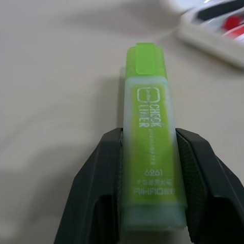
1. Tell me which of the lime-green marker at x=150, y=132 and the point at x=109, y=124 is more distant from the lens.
point at x=109, y=124
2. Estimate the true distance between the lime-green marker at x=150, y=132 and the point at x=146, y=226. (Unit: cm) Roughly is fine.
4
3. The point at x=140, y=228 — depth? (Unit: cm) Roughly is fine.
7
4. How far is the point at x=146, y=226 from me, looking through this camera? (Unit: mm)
71
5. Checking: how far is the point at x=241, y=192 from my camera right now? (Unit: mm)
60
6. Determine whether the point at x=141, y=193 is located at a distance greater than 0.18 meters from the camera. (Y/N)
N
